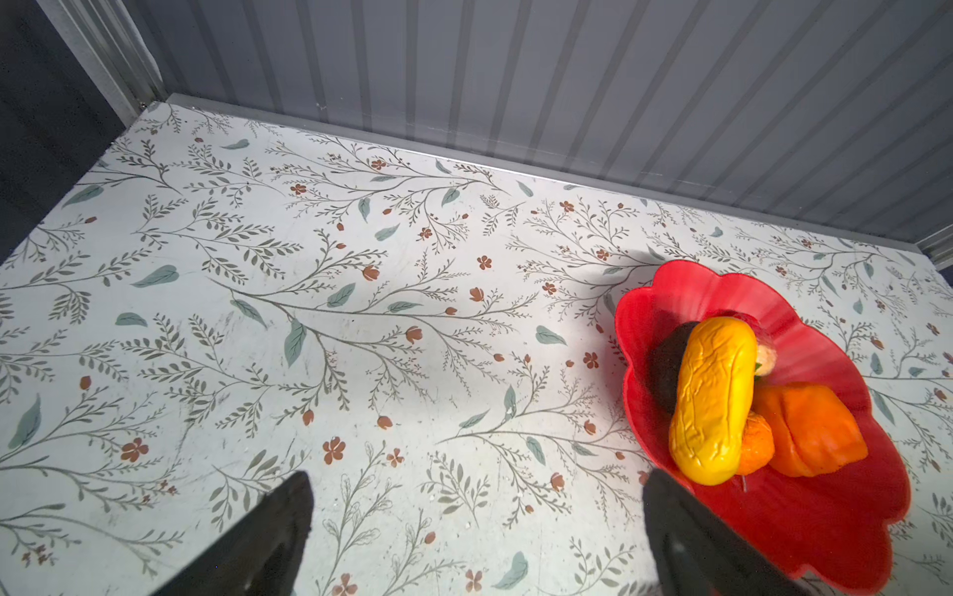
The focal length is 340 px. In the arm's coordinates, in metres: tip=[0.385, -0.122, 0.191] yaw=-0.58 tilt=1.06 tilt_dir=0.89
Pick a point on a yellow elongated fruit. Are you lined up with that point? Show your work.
Yellow elongated fruit: at (716, 373)
Going straight down, the gripper lands at: (429, 518)
Error right in the picture ≈ 0.199 m
Error up in the picture ≈ 0.083 m
Picture right, in the arm's axes = (cos(yaw), sin(yaw)) = (cos(-0.58), sin(-0.58)) = (0.836, -0.548)
Picture up, in the arm's axes = (-sin(yaw), cos(yaw)) = (0.548, 0.836)
Move = error right × picture right + error up × picture up = 0.199 × (0.836, -0.548) + 0.083 × (0.548, 0.836) = (0.212, -0.040) m
Goal = tip + move = (0.385, -0.122) + (0.212, -0.040) = (0.597, -0.162) m
Distance to move = √(0.212² + (-0.040)²) = 0.216 m
Lined up (within 0.02 m)? 0.216 ≥ 0.02, so no
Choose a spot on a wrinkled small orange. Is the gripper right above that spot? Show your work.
Wrinkled small orange: at (759, 437)
Going straight down, the gripper lands at: (429, 518)
Error right in the picture ≈ 0.251 m
Error up in the picture ≈ 0.049 m
Picture right, in the arm's axes = (cos(yaw), sin(yaw)) = (cos(-0.58), sin(-0.58)) = (0.836, -0.548)
Picture up, in the arm's axes = (-sin(yaw), cos(yaw)) = (0.548, 0.836)
Move = error right × picture right + error up × picture up = 0.251 × (0.836, -0.548) + 0.049 × (0.548, 0.836) = (0.237, -0.097) m
Goal = tip + move = (0.385, -0.122) + (0.237, -0.097) = (0.622, -0.219) m
Distance to move = √(0.237² + (-0.097)²) = 0.256 m
Lined up (within 0.02 m)? 0.256 ≥ 0.02, so no
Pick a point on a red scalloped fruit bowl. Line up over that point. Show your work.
Red scalloped fruit bowl: at (815, 522)
Going straight down, the gripper lands at: (429, 518)
Error right in the picture ≈ 0.305 m
Error up in the picture ≈ -0.004 m
Picture right, in the arm's axes = (cos(yaw), sin(yaw)) = (cos(-0.58), sin(-0.58)) = (0.836, -0.548)
Picture up, in the arm's axes = (-sin(yaw), cos(yaw)) = (0.548, 0.836)
Move = error right × picture right + error up × picture up = 0.305 × (0.836, -0.548) + (-0.004) × (0.548, 0.836) = (0.253, -0.170) m
Goal = tip + move = (0.385, -0.122) + (0.253, -0.170) = (0.638, -0.292) m
Distance to move = √(0.253² + (-0.170)²) = 0.305 m
Lined up before moving (within 0.02 m)? 0.305 ≥ 0.02, so no
